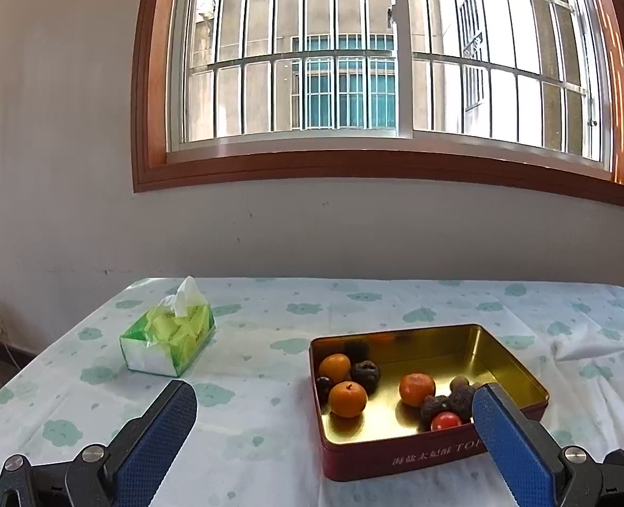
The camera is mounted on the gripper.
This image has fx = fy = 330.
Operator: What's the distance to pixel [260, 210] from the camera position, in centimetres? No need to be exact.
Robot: 84 cm
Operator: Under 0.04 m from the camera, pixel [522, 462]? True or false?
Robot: False
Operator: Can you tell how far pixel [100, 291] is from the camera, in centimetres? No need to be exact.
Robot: 99 cm
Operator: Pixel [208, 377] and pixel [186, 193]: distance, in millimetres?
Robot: 602 mm
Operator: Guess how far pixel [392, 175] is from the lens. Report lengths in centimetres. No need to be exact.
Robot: 76 cm
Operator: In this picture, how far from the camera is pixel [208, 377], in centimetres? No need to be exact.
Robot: 39 cm
